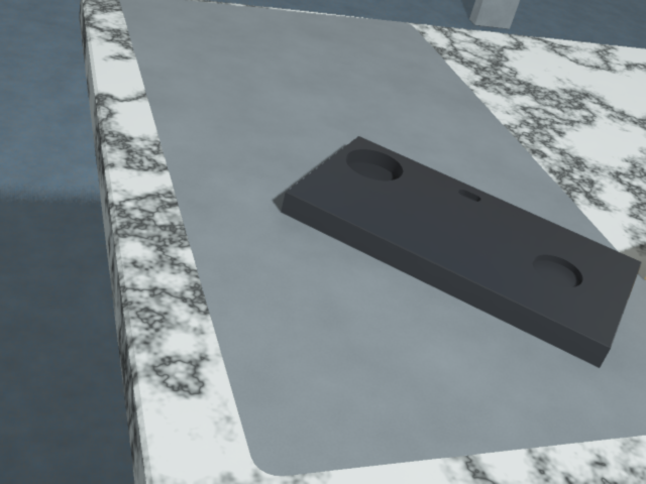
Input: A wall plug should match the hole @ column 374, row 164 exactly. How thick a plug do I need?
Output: 3.5 cm
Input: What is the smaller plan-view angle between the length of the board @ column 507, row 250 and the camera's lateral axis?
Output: 28°
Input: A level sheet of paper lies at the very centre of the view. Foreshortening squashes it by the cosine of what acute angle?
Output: 56°
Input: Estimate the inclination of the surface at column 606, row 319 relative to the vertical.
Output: 90°
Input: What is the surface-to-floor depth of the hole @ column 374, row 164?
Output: 0.9 cm
